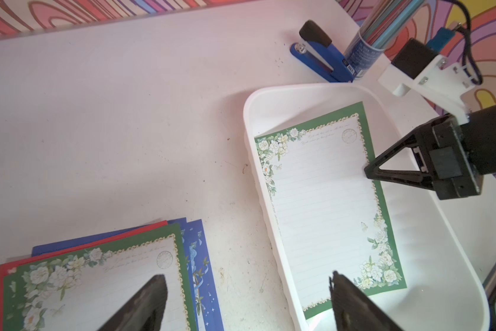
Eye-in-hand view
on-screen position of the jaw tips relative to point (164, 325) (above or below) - above
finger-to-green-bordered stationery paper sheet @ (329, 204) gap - 0.260 meters
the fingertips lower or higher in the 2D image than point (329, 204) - lower
